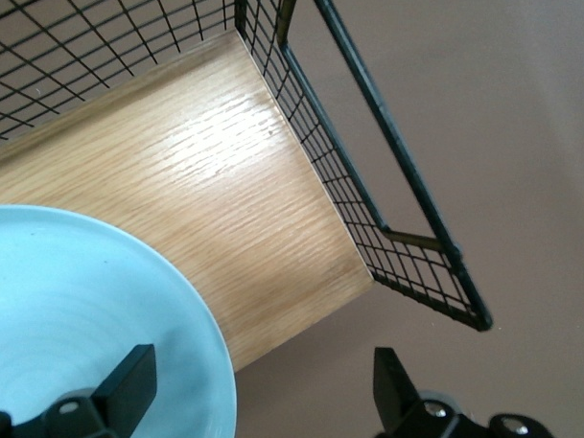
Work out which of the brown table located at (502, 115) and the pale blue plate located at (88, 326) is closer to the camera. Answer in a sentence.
I'd say the pale blue plate.

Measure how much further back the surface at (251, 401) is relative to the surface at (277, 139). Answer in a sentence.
I'd say 16.3 cm.

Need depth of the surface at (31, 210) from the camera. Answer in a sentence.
It's 16.0 cm away.

